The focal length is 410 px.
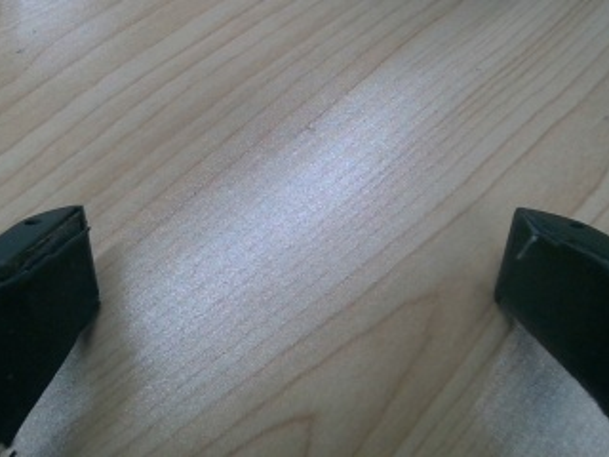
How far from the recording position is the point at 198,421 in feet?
0.278

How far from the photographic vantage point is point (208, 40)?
0.125 metres

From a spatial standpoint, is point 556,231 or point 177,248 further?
point 177,248

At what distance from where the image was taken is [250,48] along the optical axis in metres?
0.125

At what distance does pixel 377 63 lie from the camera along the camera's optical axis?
0.418 feet

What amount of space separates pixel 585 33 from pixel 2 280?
173mm

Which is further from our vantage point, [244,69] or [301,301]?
[244,69]

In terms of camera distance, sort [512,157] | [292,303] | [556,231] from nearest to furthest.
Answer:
[556,231] < [292,303] < [512,157]

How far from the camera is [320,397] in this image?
8.9 centimetres

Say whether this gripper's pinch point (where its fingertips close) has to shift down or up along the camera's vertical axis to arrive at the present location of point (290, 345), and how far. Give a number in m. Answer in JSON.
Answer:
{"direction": "down", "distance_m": 0.024}

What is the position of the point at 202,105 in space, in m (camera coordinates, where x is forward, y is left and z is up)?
(0.115, 0.029, 0.035)

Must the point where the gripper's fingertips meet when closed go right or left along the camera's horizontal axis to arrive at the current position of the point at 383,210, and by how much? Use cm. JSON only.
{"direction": "right", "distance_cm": 2.0}

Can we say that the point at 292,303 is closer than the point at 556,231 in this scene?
No

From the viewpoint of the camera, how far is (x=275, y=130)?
11.4 cm

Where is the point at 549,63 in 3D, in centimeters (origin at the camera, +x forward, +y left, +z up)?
(13.4, -7.5, 5.1)

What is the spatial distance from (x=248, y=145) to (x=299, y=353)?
0.056 meters

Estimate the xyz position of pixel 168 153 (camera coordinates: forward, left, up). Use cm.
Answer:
(10.8, 3.7, 2.0)

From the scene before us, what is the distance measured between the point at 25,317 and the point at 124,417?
0.035m

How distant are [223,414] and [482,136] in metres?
0.100

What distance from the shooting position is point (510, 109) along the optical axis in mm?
125

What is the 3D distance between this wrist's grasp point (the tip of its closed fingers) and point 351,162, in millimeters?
23

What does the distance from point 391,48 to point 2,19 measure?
12.2 centimetres

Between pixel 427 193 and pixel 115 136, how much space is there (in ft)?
0.280

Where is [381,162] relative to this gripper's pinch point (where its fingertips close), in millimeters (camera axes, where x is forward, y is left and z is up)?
(2, -20, 20)

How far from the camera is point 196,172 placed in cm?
10.7

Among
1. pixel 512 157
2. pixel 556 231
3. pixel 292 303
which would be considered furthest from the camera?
pixel 512 157

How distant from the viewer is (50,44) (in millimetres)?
119
